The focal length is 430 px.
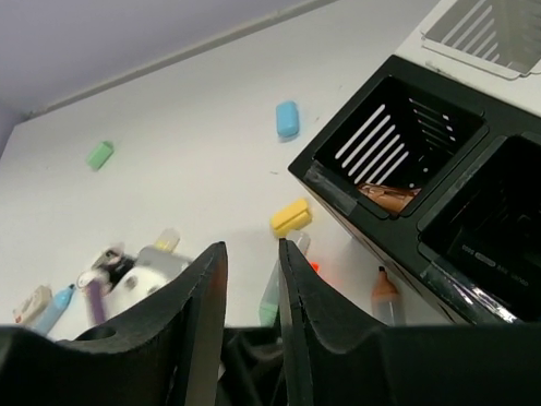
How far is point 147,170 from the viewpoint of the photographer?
0.585 meters

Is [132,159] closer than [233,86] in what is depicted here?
No

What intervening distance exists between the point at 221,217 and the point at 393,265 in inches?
9.64

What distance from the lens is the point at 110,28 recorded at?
68.2cm

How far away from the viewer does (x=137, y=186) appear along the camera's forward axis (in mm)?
581

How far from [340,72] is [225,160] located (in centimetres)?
16.9

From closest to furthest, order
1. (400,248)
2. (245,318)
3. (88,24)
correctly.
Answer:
(400,248)
(245,318)
(88,24)

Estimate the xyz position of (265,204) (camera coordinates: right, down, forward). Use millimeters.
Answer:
(-5, 2, 457)

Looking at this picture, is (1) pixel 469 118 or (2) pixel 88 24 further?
(2) pixel 88 24

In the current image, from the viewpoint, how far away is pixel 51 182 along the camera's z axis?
27.61 inches

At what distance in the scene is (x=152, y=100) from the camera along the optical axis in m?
0.658

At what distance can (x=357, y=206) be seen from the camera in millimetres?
250

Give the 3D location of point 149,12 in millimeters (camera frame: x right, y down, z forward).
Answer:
(-183, -290, 646)

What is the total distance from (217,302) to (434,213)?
0.142 meters

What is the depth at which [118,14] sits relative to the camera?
25.82 inches

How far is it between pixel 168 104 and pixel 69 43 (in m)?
0.244

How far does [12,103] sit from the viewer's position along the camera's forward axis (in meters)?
0.887

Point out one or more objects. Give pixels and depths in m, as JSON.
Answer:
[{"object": "white tray", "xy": [511, 12], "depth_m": 0.308}, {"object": "mint block", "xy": [101, 155], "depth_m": 0.643}, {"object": "blue block", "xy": [287, 118], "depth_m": 0.473}]
